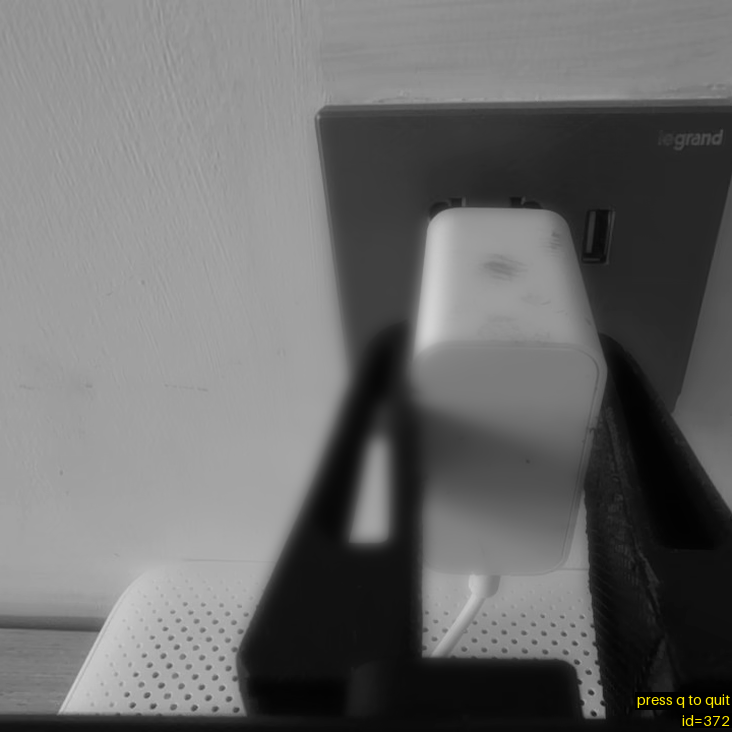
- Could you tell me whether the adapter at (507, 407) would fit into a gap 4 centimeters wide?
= yes
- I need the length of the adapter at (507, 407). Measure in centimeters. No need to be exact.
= 7
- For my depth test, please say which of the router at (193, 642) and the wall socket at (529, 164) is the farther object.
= router
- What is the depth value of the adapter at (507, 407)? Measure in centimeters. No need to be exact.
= 10
